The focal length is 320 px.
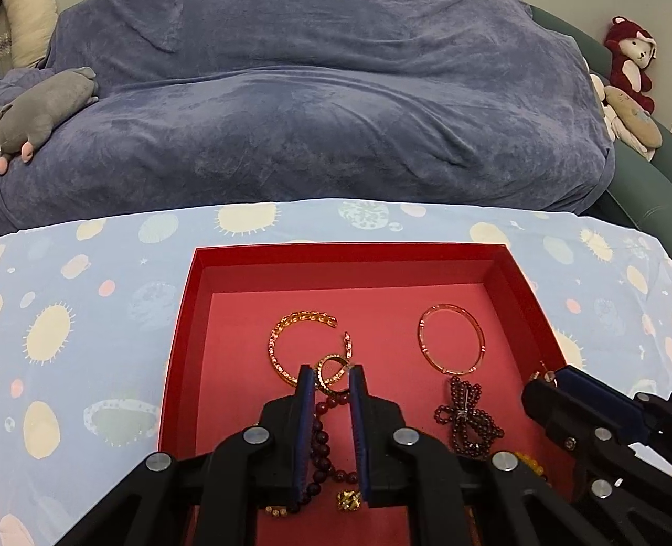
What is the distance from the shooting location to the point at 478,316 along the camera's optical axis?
24.6 centimetres

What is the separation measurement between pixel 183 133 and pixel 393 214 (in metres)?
0.56

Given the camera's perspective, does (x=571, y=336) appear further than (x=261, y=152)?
No

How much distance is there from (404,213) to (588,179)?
0.93 m

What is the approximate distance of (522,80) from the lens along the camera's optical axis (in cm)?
85.1

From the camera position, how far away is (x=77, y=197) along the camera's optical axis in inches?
23.99

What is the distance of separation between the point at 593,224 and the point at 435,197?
452mm

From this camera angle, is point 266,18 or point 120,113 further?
point 266,18

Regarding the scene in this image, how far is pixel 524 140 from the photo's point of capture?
0.73 meters

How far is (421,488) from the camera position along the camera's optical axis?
0.06 meters

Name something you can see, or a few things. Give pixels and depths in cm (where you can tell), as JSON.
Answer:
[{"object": "small gold ring", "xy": [331, 367]}, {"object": "blue throw", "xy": [320, 81], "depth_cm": 75.9}, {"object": "red box", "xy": [194, 317], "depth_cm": 19.8}]

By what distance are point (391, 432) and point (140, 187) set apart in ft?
2.57

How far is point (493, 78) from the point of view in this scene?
86.5 cm

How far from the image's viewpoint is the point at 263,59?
849 mm

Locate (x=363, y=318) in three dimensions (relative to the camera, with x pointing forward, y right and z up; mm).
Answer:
(239, 20, -34)

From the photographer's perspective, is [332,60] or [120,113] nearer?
[120,113]

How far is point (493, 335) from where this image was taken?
234 mm

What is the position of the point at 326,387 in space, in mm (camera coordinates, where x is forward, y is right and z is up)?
(198, -6, -73)
